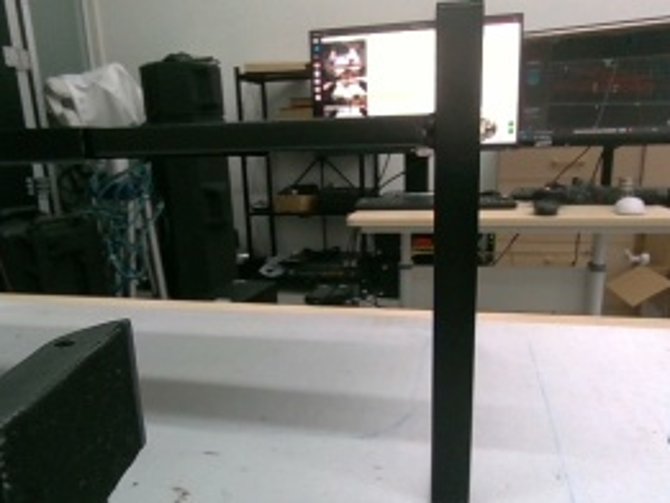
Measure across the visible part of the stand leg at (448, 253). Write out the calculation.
True span ≈ 1.4 cm
Edges: (434, 253), (475, 254)
Apparent span = √((475 - 434)² + (254 - 253)²) = 41 px
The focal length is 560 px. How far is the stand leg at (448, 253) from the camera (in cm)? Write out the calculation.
Depth = focal length × true span / apparent span = 560 × 1.4 / 41 = 19.1 cm
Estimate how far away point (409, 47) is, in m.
1.586
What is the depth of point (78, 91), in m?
2.532
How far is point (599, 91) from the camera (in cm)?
151.4
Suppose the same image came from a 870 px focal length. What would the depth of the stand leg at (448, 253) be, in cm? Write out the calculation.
Depth = focal length × true span / apparent span = 870 × 1.4 / 41 = 29.7 cm
